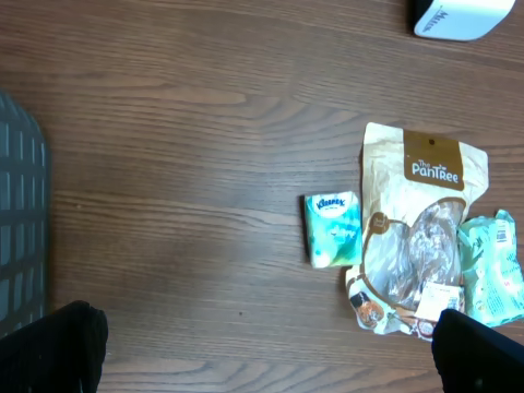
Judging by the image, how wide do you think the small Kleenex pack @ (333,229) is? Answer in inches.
2.3 inches
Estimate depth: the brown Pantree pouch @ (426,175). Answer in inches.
14.9 inches
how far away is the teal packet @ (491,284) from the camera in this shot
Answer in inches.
15.4 inches
